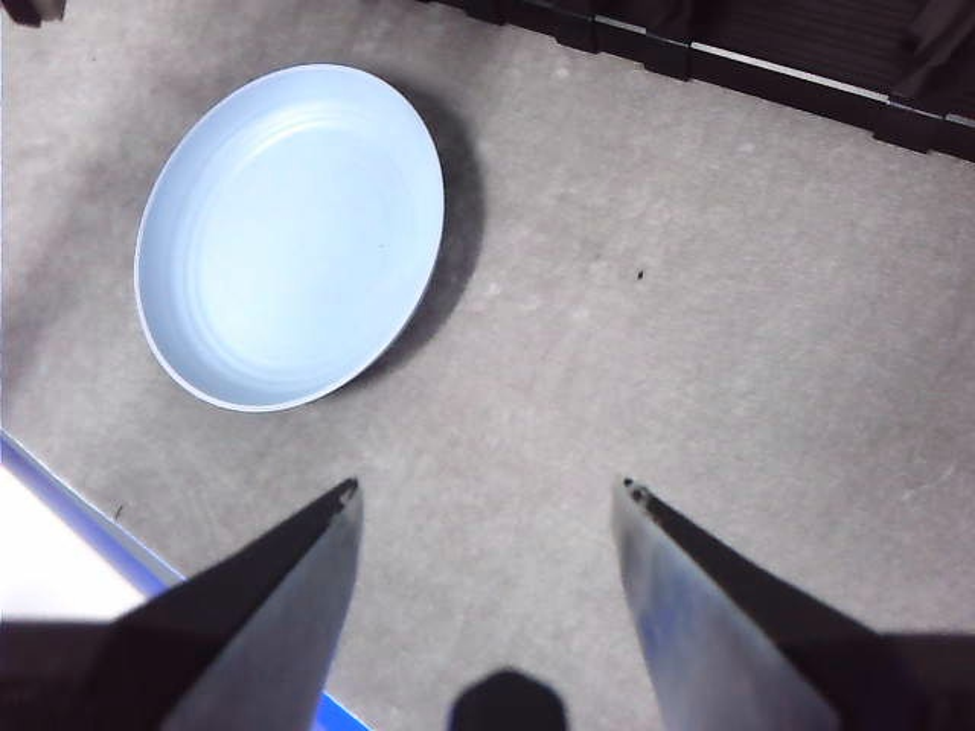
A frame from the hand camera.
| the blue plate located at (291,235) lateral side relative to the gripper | left |
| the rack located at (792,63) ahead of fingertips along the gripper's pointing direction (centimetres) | 22.7 |
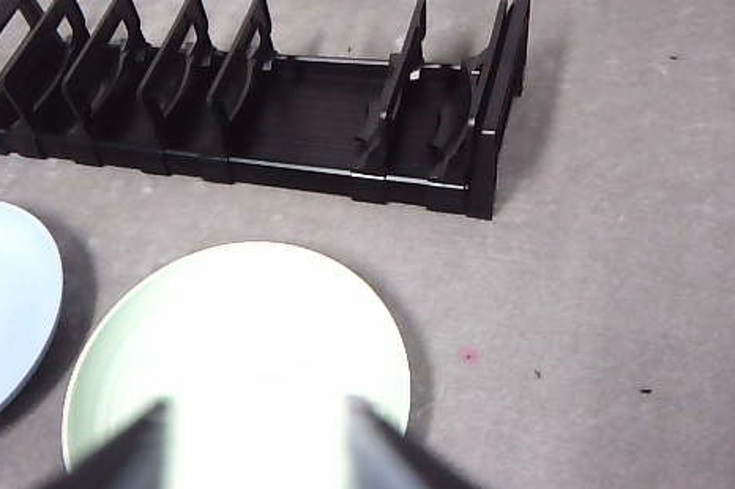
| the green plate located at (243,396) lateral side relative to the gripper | left |
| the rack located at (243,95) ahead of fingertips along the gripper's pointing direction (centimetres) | 41.5 |
